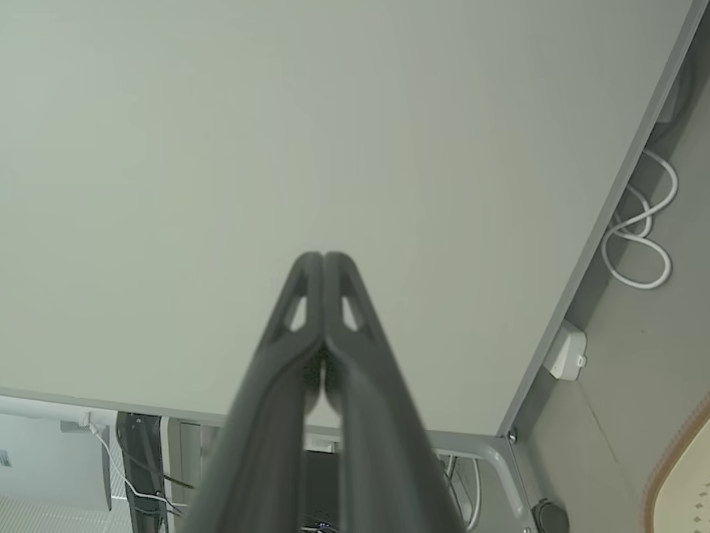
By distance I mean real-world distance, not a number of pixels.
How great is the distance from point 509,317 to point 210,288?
1.647 feet

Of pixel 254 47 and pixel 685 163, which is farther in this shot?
pixel 685 163

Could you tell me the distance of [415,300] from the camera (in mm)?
820

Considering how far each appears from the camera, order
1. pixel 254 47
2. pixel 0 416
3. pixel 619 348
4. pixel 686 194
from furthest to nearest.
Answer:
pixel 0 416 > pixel 619 348 > pixel 686 194 > pixel 254 47

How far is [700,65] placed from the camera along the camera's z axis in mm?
677

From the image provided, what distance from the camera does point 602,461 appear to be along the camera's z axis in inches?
31.89

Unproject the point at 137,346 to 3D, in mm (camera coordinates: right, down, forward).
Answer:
(-384, 140, 847)

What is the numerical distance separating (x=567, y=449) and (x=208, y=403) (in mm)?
663

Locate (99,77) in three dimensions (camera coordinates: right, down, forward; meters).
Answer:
(-0.330, -0.244, 0.597)

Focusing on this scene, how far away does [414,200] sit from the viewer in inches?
28.35

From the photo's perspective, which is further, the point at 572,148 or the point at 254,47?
the point at 572,148

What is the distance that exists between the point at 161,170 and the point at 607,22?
61.6cm

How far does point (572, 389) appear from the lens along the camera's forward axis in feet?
2.980

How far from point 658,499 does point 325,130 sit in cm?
55.2

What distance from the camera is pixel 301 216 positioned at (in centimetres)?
72.6

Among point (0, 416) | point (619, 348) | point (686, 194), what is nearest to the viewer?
point (686, 194)

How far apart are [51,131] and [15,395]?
563 millimetres

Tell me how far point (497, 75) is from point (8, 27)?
617mm

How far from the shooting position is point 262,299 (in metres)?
0.805

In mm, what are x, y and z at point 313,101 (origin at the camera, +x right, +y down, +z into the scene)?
(-55, -218, 633)

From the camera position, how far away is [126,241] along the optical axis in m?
0.733

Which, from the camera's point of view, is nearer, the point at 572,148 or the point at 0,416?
the point at 572,148

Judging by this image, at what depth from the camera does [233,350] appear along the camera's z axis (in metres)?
0.861
